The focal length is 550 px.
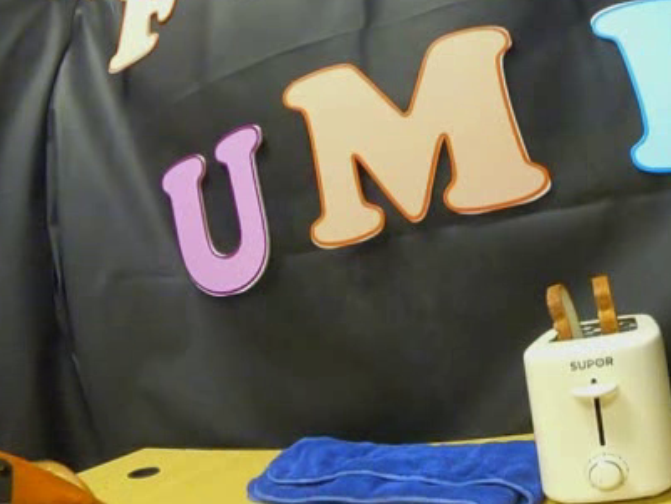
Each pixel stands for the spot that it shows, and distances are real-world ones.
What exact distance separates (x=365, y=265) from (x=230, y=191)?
336mm

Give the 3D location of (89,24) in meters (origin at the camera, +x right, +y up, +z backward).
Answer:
(-0.822, 0.796, -1.415)

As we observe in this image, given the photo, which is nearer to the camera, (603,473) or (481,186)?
(603,473)

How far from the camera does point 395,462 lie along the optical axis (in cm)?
53.6

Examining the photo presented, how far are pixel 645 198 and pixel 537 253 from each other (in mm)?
179

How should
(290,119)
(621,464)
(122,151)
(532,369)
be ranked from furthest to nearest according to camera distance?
(122,151) → (290,119) → (532,369) → (621,464)

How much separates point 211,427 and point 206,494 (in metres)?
0.331

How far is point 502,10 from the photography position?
31.14 inches

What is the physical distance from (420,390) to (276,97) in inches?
25.52

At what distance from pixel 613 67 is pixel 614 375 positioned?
56.4cm

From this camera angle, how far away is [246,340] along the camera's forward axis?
956 millimetres

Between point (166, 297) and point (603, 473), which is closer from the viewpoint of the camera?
point (603, 473)

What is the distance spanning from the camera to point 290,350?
2.987 feet

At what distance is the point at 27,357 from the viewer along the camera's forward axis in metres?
1.112

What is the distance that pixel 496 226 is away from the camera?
75.6 centimetres

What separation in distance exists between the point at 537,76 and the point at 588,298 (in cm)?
39.9

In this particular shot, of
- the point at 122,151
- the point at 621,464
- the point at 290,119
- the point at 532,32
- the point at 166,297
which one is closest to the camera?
the point at 621,464

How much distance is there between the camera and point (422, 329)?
80.6 centimetres

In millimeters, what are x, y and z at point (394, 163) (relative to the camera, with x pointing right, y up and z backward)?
(88, 160, -838)

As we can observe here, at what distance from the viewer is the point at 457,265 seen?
2.566 feet

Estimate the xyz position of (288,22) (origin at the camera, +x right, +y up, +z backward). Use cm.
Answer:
(-12.4, 52.8, -101.3)

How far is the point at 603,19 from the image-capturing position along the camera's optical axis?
698 mm

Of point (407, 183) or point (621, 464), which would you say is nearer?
point (621, 464)
